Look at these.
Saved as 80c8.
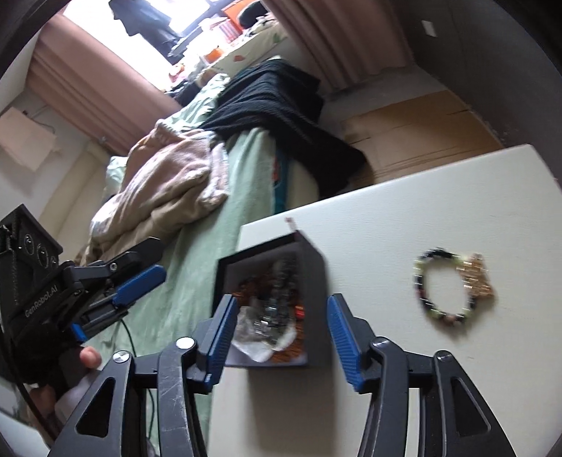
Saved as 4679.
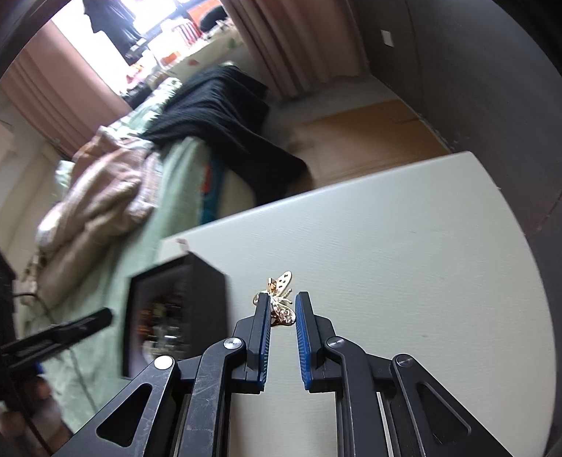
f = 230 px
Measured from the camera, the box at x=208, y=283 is 196 mm away.
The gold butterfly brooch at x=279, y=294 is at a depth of 141 mm.
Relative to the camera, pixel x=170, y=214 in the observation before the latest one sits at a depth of 419 mm.
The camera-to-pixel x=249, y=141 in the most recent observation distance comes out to 683 mm.
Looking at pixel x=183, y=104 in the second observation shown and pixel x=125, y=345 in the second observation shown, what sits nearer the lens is pixel x=125, y=345 in the second observation shown.
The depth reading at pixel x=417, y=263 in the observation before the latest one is 172 mm.
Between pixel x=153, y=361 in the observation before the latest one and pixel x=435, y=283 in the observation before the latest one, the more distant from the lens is pixel x=435, y=283 in the observation before the latest one.
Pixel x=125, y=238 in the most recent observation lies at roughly 381 mm from the camera.
